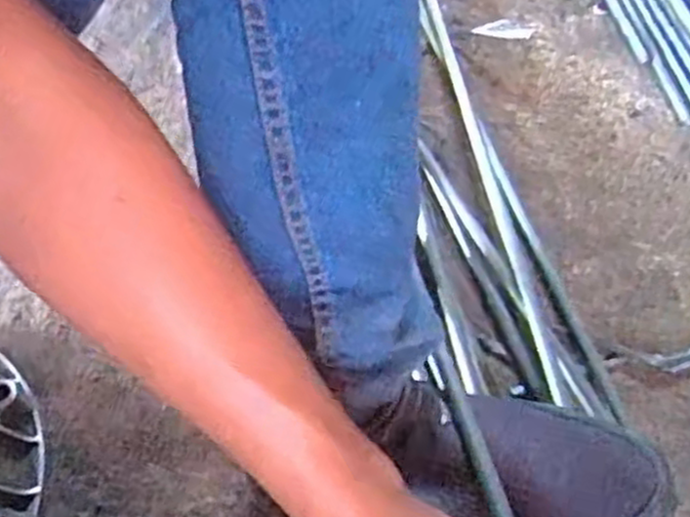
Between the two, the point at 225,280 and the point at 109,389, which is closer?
the point at 225,280

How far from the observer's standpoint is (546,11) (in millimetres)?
827

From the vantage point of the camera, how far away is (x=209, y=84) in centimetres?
35.9

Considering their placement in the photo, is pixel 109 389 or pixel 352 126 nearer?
pixel 352 126

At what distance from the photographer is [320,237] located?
383 mm

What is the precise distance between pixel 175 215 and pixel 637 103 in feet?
1.84

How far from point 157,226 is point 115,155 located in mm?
31

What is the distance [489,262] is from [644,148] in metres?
0.21

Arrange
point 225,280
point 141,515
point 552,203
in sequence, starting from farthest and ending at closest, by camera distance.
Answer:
point 552,203
point 141,515
point 225,280

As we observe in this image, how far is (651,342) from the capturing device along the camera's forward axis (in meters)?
0.58

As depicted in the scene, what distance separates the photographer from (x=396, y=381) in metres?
0.43

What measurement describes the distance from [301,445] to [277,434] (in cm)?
1.1

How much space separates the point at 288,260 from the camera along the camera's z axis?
15.24 inches

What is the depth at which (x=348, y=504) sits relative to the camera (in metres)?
0.32

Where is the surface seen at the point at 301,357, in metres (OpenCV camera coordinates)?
(-0.019, 0.042, 0.333)

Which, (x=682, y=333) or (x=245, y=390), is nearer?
(x=245, y=390)

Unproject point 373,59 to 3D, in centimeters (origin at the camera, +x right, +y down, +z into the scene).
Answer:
(1.3, -9.0, 34.8)

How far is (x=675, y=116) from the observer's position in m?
0.71

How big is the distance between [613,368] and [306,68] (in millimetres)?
364

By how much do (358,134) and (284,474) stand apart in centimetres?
15.7

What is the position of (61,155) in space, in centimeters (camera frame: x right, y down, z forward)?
(-10.1, -3.7, 28.0)

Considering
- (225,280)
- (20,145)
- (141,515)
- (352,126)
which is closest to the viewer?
(20,145)

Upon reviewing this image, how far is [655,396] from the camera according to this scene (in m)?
0.56
